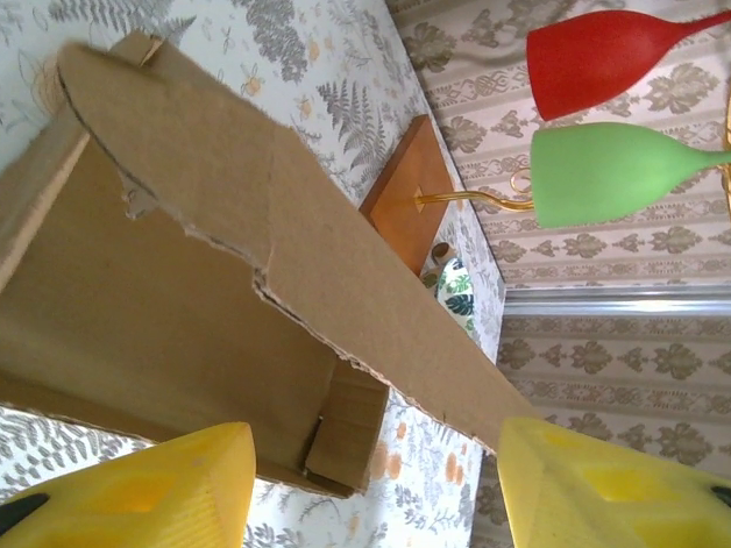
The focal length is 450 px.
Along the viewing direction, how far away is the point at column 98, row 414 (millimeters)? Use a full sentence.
The z-distance from the camera to the point at column 98, row 414 is 217 millimeters.
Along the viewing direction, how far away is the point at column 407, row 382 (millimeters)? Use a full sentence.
The z-distance from the camera to the point at column 407, row 382 is 134 millimeters.
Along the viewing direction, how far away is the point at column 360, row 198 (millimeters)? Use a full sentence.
The z-distance from the camera to the point at column 360, row 198 is 463 millimeters.
